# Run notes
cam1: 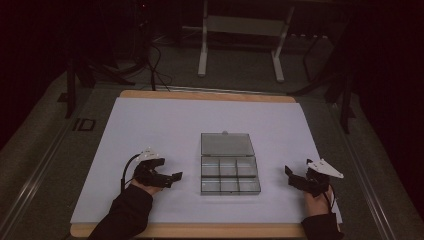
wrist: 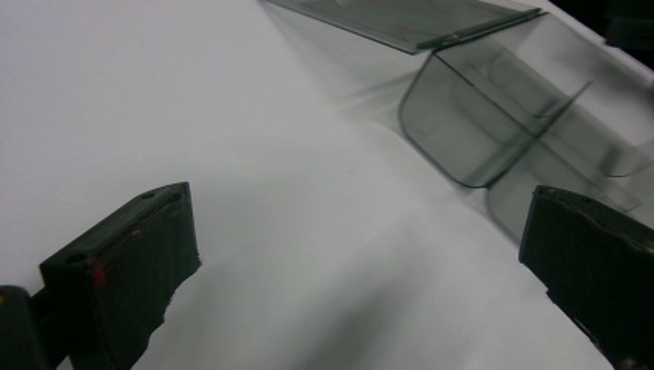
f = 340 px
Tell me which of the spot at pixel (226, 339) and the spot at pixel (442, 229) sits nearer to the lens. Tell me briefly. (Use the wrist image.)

The spot at pixel (226, 339) is nearer.

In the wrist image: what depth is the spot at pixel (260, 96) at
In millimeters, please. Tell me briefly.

Estimated at 162 mm.

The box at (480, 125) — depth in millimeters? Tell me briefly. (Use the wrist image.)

I'd estimate 162 mm.

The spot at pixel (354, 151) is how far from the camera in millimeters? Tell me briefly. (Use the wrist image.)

The camera is 161 mm from the spot at pixel (354, 151).

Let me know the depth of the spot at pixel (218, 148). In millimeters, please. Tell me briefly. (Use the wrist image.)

Depth: 137 mm.

